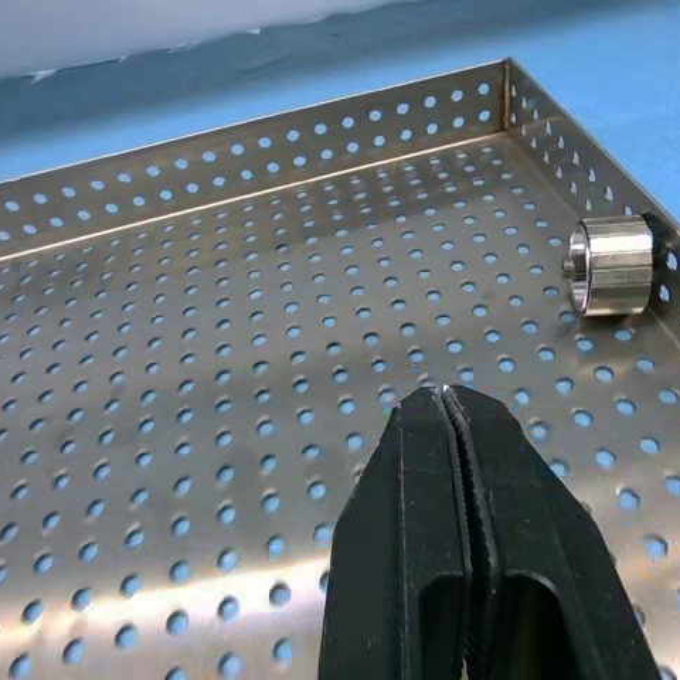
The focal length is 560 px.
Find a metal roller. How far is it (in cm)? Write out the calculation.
Location: (607, 265)
Endpoints: (607, 218), (607, 315)
Size in the image = 315 - 218 = 97 px
Real size ≈ 3.5 cm
Distance = focal length · real size / size in the image = 560 · 3.5 / 97 = 20.2 cm
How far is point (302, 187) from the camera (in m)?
0.305
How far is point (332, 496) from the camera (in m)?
0.181
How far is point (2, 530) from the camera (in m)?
0.192
